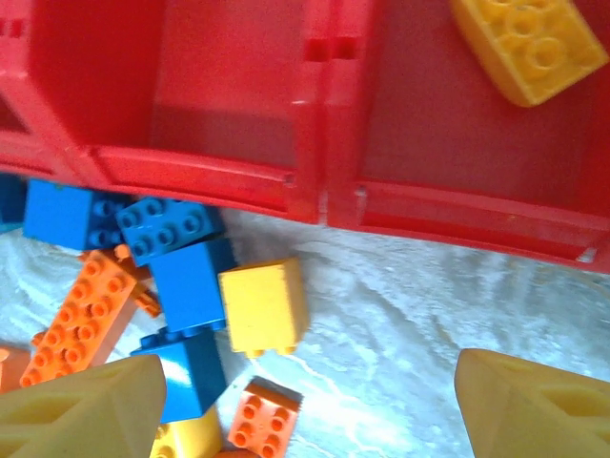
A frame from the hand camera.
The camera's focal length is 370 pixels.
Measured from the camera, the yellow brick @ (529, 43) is 15.3 cm away.
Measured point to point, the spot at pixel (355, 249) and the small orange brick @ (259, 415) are 10.3 cm apart.
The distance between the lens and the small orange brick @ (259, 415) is 19.8 cm.
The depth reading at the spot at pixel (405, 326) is 19.1 cm.
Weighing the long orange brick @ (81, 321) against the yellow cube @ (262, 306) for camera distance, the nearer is the yellow cube.
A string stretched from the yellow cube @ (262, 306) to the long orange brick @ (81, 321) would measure 11.3 cm.
